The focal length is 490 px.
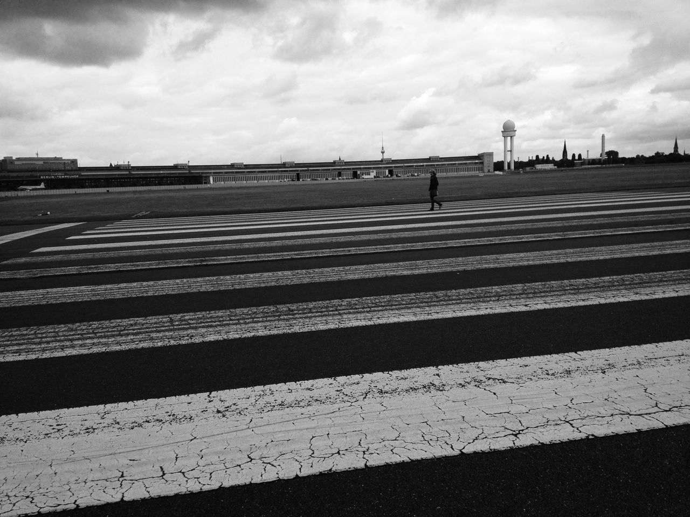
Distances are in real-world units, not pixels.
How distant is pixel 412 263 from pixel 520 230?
394cm

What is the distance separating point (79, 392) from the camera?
10.5 feet

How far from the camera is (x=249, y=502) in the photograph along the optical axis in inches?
82.3

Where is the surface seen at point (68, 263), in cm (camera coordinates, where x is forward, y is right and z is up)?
(819, -461, -9)

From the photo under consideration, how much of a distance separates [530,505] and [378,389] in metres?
1.21

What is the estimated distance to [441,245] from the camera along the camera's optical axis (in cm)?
869

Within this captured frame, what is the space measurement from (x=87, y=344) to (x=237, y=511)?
2707mm

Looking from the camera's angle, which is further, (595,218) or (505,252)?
(595,218)

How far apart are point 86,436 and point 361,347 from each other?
6.30 ft

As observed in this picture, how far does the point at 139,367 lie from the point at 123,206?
25572 mm

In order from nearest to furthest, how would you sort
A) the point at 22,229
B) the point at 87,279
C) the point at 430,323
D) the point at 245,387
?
1. the point at 245,387
2. the point at 430,323
3. the point at 87,279
4. the point at 22,229

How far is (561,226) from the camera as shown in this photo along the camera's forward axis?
10.3m

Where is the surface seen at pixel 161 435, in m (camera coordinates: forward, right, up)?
(2.63, -0.98, -0.95)

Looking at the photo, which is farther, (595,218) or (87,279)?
(595,218)

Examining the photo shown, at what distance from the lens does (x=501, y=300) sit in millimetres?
4965

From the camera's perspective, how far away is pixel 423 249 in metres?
8.34

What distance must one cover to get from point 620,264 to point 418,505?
555 cm

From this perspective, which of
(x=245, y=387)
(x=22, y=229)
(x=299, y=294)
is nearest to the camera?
(x=245, y=387)

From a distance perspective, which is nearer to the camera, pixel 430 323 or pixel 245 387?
pixel 245 387

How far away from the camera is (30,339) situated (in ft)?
14.2

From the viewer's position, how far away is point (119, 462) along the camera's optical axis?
2420 mm

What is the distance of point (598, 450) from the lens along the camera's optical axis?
2350mm

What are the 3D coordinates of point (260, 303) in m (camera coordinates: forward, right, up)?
(5.27, -0.91, -0.48)
